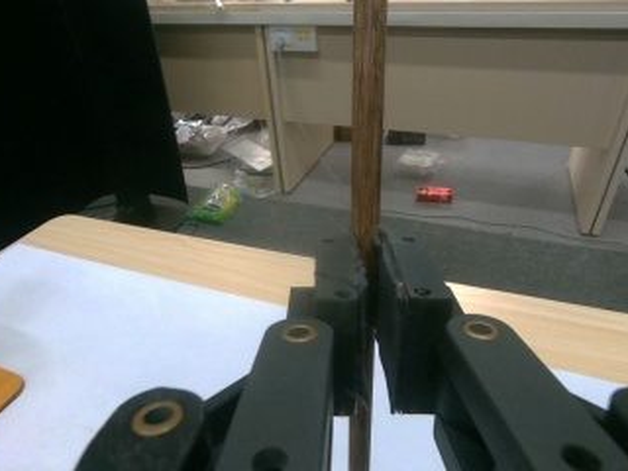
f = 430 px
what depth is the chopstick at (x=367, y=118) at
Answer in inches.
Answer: 3.1
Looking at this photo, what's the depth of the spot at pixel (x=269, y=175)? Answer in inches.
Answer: 78.0
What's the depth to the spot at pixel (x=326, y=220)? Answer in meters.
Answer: 1.693
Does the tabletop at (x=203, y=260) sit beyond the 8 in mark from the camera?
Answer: yes
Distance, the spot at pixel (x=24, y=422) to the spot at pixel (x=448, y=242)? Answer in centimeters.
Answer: 141.6
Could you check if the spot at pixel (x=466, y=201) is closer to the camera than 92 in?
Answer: yes
